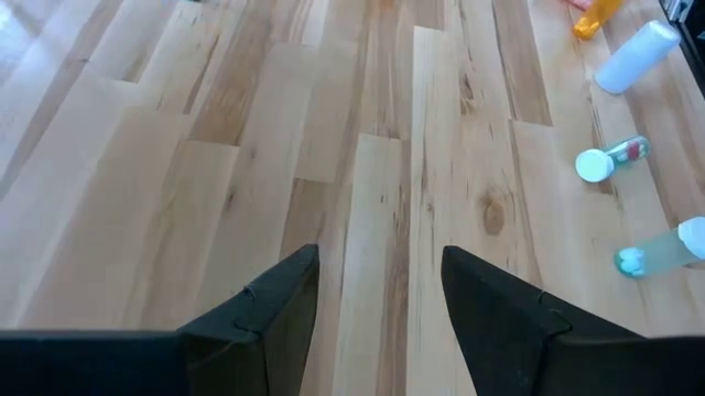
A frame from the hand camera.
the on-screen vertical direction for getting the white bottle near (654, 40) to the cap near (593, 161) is down
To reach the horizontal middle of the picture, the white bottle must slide left.
